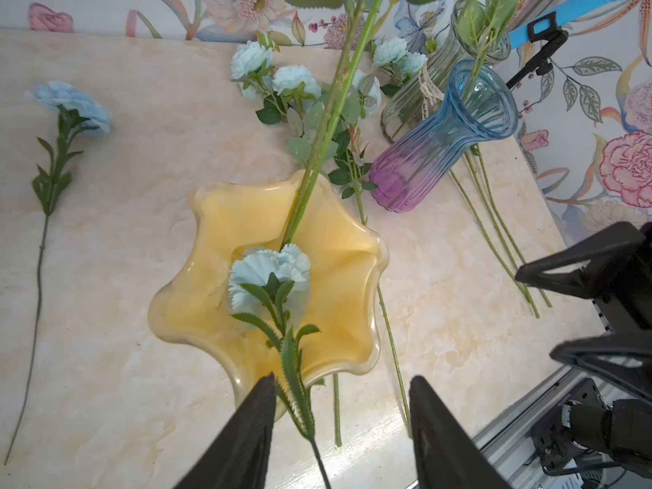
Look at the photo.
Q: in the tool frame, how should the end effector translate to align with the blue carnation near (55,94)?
Shift 328 mm left and 84 mm up.
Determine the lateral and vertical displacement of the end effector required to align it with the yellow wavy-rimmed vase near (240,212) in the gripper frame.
That's 70 mm left and 19 mm up.
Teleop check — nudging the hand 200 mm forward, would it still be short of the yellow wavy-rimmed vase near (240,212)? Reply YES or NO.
NO
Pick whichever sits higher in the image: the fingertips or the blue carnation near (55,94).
The blue carnation near (55,94) is higher in the image.
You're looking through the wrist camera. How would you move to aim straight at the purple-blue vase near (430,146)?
Go 116 mm right and 25 mm up.
